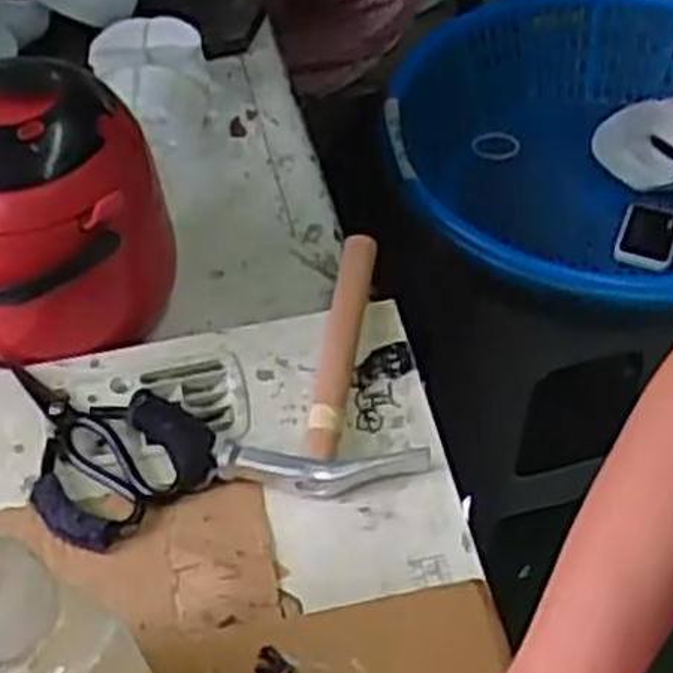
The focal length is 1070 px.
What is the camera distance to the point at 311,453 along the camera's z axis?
2.475ft

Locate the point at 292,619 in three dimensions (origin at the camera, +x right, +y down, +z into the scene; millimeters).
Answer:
(-27, 176, 651)

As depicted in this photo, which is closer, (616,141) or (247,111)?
(247,111)

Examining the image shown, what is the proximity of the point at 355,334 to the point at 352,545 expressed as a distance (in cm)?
19.0

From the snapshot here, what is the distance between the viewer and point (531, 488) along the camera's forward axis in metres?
1.522

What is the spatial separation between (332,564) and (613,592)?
29.0 cm

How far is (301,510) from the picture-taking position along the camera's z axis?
2.373 ft

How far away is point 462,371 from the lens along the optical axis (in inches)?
55.15

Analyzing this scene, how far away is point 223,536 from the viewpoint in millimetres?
708

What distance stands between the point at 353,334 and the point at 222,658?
297 mm

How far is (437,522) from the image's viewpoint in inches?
28.21

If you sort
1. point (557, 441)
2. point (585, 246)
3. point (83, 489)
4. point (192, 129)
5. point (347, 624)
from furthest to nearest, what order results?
1. point (557, 441)
2. point (585, 246)
3. point (192, 129)
4. point (83, 489)
5. point (347, 624)

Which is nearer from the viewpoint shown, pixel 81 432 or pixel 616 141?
pixel 81 432

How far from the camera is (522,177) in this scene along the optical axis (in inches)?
57.72

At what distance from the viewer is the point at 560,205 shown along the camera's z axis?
1.360 metres

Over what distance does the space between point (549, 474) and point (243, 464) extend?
34.45 inches

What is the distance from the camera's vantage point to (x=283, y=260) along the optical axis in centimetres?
95.8

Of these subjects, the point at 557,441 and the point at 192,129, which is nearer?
the point at 192,129

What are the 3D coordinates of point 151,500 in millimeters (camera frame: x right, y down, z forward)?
(-126, 112, 721)

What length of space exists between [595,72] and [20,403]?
3.397 ft

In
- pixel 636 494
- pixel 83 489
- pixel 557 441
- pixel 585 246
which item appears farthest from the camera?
pixel 557 441

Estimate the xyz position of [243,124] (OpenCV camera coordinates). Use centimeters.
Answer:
(-9.2, -20.8, 107.3)

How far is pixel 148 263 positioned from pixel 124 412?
0.120m
